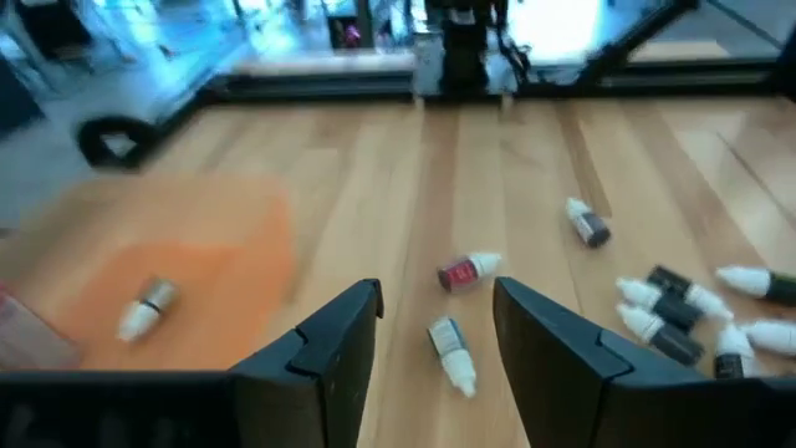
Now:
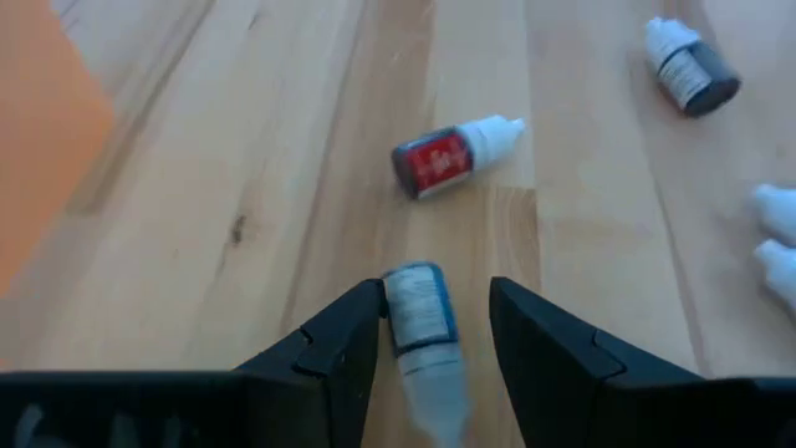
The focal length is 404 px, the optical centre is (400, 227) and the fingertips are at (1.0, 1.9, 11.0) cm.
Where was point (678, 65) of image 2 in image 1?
[580, 222]
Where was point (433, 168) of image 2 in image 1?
[458, 276]
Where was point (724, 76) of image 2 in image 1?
[599, 229]
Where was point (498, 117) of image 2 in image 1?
[489, 251]
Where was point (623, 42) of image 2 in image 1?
[556, 211]
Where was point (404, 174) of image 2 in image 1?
[444, 280]
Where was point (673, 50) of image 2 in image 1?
[577, 215]
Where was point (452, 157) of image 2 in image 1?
[466, 271]
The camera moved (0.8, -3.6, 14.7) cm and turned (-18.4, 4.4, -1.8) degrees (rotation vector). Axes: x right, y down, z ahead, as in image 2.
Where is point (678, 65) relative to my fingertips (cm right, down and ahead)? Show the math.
Same point in image 1: (580, 222)
Lens distortion: small
Without the rotation = (580, 222) rotated by (18.4, -4.4, 1.8) degrees = (555, 95)
Disparity in x = 555 - 678 = -123 px
Pixels from centre = 555 - 400 = 155 px
Depth = (focal length * move right - pixels from centre * move ahead) / disparity = (404 * 0.8 - 155 * 14.7) / (-123) = (323.2 - 2278.5) / (-123) = -1955.3 / (-123) = 15.9 cm
Right of the camera ≈ 11.1 cm
Down from the camera ≈ -6.5 cm
Offset = (right, down, depth) - fingertips = (11.1, -6.5, 15.9) - (1.0, 1.9, 11.0) = (10.1, -8.4, 4.9) cm
Between the fingers? no
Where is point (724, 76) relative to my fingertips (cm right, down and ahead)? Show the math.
Same point in image 1: (599, 229)
Lens distortion: small
Without the rotation = (599, 229) rotated by (18.4, -4.4, 1.8) degrees = (572, 103)
Disparity in x = 572 - 724 = -152 px
Pixels from centre = 572 - 400 = 172 px
Depth = (focal length * move right - pixels from centre * move ahead) / disparity = (404 * 0.8 - 172 * 14.7) / (-152) = (323.2 - 2528.4) / (-152) = -2205.2 / (-152) = 14.5 cm
Right of the camera ≈ 11.8 cm
Down from the camera ≈ -5.5 cm
Offset = (right, down, depth) - fingertips = (11.8, -5.5, 14.5) - (1.0, 1.9, 11.0) = (10.8, -7.4, 3.5) cm
Between the fingers? no
